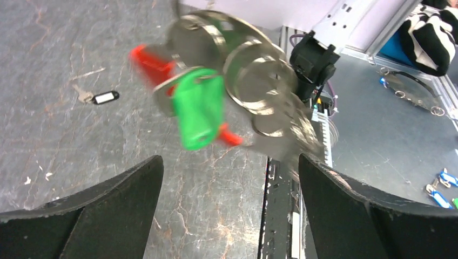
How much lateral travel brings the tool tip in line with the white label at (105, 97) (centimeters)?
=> 23.7 centimeters to the left
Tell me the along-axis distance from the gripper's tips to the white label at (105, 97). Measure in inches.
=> 9.8 inches
